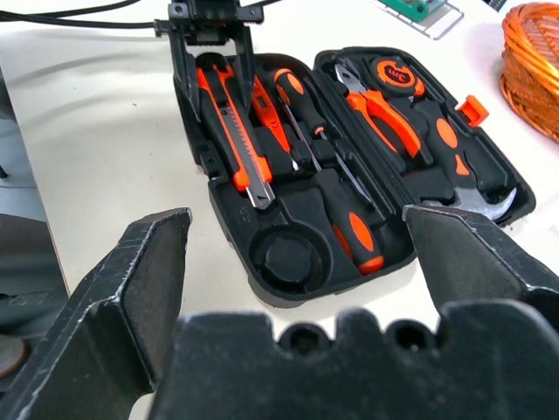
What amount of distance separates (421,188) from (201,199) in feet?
0.61

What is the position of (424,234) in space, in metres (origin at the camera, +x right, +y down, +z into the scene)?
(0.040, 0.007, 0.093)

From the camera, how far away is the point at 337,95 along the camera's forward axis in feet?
1.06

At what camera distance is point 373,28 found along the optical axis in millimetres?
490

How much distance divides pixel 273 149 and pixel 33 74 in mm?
230

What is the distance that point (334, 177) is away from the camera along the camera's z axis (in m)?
0.28

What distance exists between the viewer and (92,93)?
31.0 centimetres

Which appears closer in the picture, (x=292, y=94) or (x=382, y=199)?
(x=382, y=199)

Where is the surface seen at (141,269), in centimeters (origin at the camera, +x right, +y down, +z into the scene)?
(-2.5, 1.2, 6.6)

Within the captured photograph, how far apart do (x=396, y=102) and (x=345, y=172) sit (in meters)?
0.12

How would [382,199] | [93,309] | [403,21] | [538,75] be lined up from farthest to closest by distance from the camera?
[403,21], [538,75], [382,199], [93,309]

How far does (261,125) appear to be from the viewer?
0.30 meters

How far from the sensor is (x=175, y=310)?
0.265 feet

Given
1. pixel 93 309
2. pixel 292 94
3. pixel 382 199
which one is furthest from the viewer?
pixel 292 94

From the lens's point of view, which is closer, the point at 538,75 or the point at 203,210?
the point at 203,210

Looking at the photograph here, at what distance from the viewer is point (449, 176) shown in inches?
12.14

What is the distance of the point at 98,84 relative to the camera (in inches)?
12.50

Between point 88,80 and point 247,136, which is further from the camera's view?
point 88,80

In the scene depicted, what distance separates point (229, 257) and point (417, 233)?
17.1 cm

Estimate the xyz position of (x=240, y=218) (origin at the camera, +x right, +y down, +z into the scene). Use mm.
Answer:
(-24, 6, 247)

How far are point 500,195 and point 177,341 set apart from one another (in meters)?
0.36

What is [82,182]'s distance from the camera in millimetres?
259
